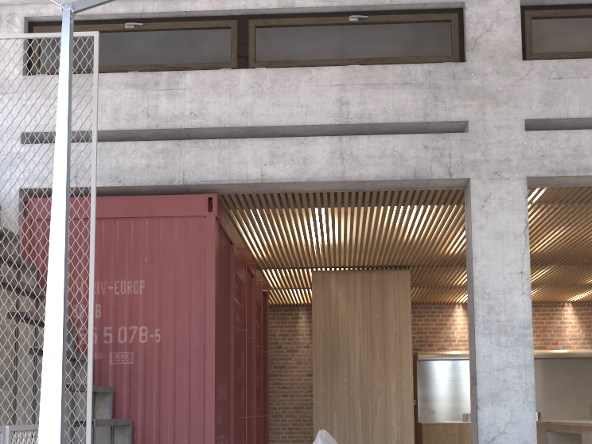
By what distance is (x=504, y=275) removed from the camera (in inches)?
253

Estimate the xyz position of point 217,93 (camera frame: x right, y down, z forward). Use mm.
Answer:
(-753, -1212, 7088)

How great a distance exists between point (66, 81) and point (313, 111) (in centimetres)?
420

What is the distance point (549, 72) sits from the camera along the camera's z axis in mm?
6919

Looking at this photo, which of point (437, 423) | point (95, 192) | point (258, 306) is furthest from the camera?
point (437, 423)

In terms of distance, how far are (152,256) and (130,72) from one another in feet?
6.08

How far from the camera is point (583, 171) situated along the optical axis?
6.64 m

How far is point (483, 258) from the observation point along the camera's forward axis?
6.49 m

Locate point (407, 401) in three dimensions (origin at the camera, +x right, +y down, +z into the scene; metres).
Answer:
(1.63, 2.60, 9.93)

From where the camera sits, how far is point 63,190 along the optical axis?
282cm

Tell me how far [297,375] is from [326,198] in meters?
7.51

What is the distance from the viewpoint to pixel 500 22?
23.2 ft

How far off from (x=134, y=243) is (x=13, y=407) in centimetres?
192

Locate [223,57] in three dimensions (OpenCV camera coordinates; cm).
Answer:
(-71, -158, 730)

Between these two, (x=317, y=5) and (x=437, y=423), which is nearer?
(x=317, y=5)

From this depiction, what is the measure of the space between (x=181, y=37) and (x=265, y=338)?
5.29 m

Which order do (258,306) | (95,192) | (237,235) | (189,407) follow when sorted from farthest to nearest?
(258,306) > (237,235) > (189,407) > (95,192)

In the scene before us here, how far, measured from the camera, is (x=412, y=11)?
23.9 ft

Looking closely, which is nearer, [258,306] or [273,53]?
[273,53]

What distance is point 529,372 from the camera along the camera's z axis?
6173mm

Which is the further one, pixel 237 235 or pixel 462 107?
pixel 237 235

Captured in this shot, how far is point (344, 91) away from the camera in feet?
23.0

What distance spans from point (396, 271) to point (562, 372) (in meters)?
5.16
